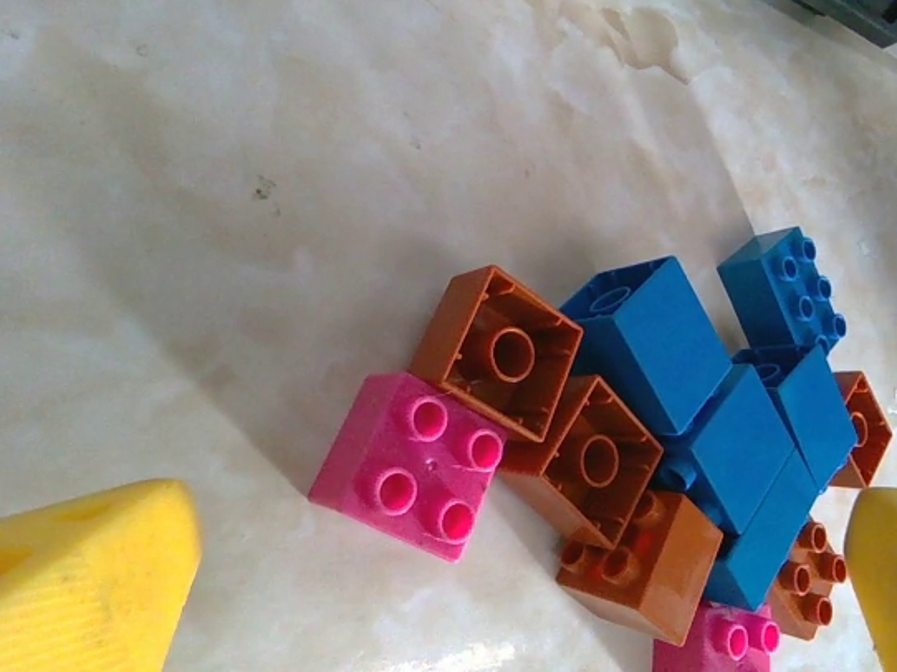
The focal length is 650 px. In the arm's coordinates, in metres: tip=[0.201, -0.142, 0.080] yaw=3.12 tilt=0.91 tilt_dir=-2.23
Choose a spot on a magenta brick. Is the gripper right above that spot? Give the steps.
Magenta brick: at (407, 469)
Going straight down, the gripper lands at: (377, 492)
Error right in the picture ≈ 0.008 m
Error up in the picture ≈ 0.005 m
Picture right, in the arm's axes = (cos(yaw), sin(yaw)) = (cos(3.12), sin(3.12)) = (-1.000, 0.022)
Picture up, in the arm's axes = (-sin(yaw), cos(yaw)) = (-0.022, -1.000)
Move = error right × picture right + error up × picture up = 0.008 × (-1.000, 0.022) + 0.005 × (-0.022, -1.000) = (-0.008, -0.005) m
Target = tip + move = (0.201, -0.142) + (-0.008, -0.005) = (0.193, -0.147) m
Distance to move = √((-0.008)² + (-0.005)²) = 0.009 m
Lined up (within 0.02 m)? 0.009 < 0.02, so yes
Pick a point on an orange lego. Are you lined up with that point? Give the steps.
Orange lego: at (497, 348)
Going straight down, the gripper lands at: (377, 492)
Error right in the picture ≈ 0.032 m
Error up in the picture ≈ 0.033 m
Picture right, in the arm's axes = (cos(yaw), sin(yaw)) = (cos(3.12), sin(3.12)) = (-1.000, 0.022)
Picture up, in the arm's axes = (-sin(yaw), cos(yaw)) = (-0.022, -1.000)
Move = error right × picture right + error up × picture up = 0.032 × (-1.000, 0.022) + 0.033 × (-0.022, -1.000) = (-0.033, -0.032) m
Target = tip + move = (0.201, -0.142) + (-0.033, -0.032) = (0.168, -0.174) m
Distance to move = √((-0.033)² + (-0.032)²) = 0.046 m
Lined up (within 0.02 m)? 0.046 ≥ 0.02, so no
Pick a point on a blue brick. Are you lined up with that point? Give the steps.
Blue brick: at (651, 340)
Going straight down, the gripper lands at: (377, 492)
Error right in the picture ≈ 0.069 m
Error up in the picture ≈ 0.037 m
Picture right, in the arm's axes = (cos(yaw), sin(yaw)) = (cos(3.12), sin(3.12)) = (-1.000, 0.022)
Picture up, in the arm's axes = (-sin(yaw), cos(yaw)) = (-0.022, -1.000)
Move = error right × picture right + error up × picture up = 0.069 × (-1.000, 0.022) + 0.037 × (-0.022, -1.000) = (-0.070, -0.035) m
Target = tip + move = (0.201, -0.142) + (-0.070, -0.035) = (0.131, -0.177) m
Distance to move = √((-0.070)² + (-0.035)²) = 0.078 m
Lined up (within 0.02 m)? 0.078 ≥ 0.02, so no
